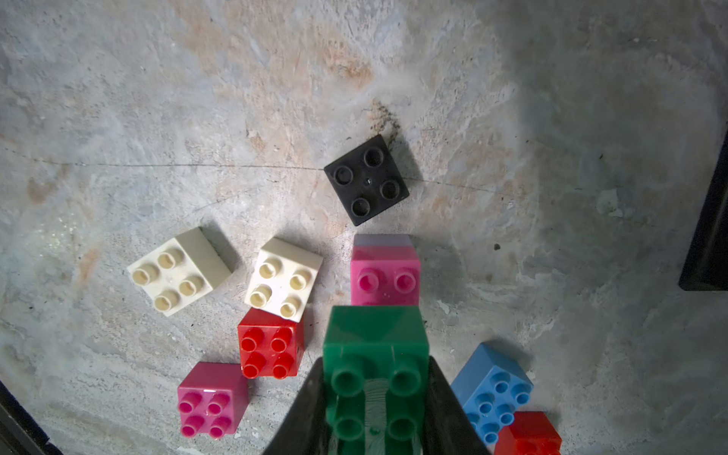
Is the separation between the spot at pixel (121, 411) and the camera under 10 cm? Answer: No.
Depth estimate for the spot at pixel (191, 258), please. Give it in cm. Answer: 13.0 cm.
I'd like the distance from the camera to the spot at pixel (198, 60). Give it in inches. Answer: 4.8 in.
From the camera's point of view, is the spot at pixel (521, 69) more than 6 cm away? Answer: Yes.
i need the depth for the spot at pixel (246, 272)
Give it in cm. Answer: 15.1 cm.
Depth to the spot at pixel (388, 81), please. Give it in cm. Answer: 12.8 cm.
